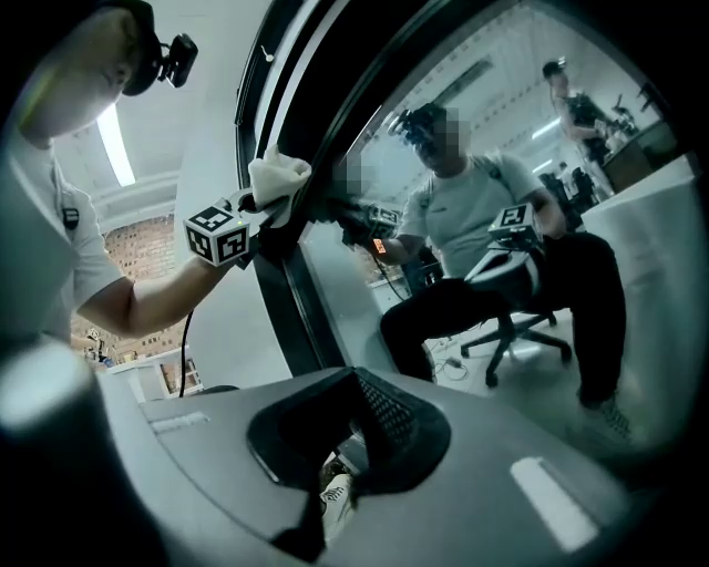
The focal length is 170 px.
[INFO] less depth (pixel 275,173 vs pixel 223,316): Pixel 275,173.
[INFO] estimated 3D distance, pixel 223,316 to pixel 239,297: 8.5 cm.
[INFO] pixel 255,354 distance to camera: 48.3 cm.
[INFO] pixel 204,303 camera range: 44.0 cm.
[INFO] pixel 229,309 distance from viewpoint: 48.3 cm.
